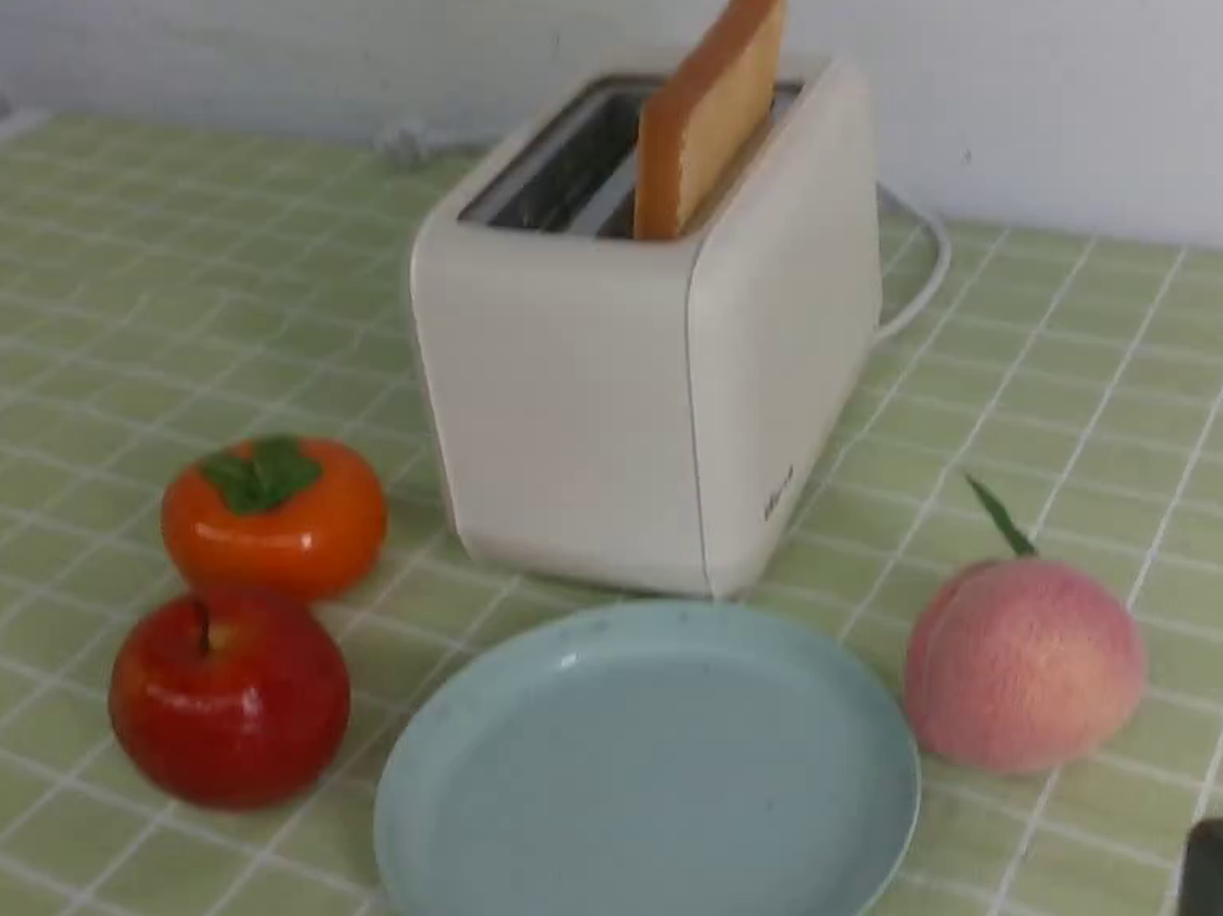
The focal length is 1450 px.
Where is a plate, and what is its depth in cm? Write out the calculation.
Pixel: (646, 802)
Edge pixels: (374, 814), (919, 791)
Size in the image = √((919 − 374)² + (814 − 791)²) = 545 px
Physical size ≈ 19.0 cm
Depth = focal length × physical size / size in the image = 1450 × 19.0 / 545 = 50.6 cm
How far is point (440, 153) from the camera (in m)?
0.982
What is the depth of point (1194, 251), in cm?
80.2
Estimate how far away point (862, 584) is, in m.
0.612
